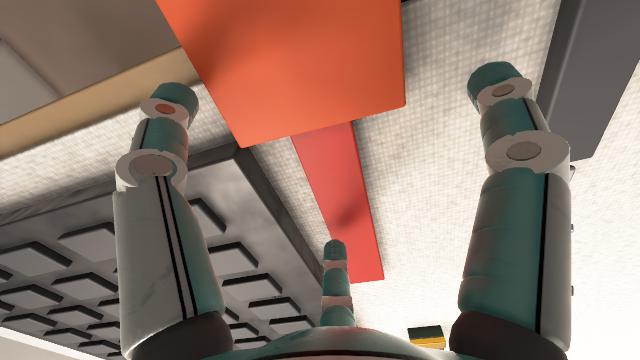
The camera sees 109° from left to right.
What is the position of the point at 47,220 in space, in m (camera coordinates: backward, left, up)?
(-0.181, 0.214, -0.032)

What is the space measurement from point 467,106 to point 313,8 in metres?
0.109

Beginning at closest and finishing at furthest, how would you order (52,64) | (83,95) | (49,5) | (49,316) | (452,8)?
1. (452,8)
2. (83,95)
3. (49,316)
4. (49,5)
5. (52,64)

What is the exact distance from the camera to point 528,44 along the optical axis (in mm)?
122

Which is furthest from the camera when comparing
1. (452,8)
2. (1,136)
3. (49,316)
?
(49,316)

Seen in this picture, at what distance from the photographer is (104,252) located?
0.194 metres

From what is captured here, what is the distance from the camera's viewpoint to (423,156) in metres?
0.167

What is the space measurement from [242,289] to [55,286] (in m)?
0.190

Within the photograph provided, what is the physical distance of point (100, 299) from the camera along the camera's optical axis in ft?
0.886

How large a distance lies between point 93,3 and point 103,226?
0.933 meters

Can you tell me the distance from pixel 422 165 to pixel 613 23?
107 mm

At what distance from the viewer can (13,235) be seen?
19.4 centimetres

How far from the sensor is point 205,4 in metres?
0.097

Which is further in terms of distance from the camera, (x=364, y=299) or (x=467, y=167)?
(x=364, y=299)

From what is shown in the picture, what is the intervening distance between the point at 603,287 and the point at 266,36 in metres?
0.459

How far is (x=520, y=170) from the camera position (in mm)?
60

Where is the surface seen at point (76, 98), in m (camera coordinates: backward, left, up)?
(-0.152, 0.161, 0.054)

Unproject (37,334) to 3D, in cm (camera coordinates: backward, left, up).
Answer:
(-35.0, 42.9, -23.4)

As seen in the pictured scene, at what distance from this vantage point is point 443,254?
9.62 inches

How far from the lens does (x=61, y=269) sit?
21.3 cm

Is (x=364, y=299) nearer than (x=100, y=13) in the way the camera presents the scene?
Yes

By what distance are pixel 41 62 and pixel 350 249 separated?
4.112ft

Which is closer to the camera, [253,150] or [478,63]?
[478,63]
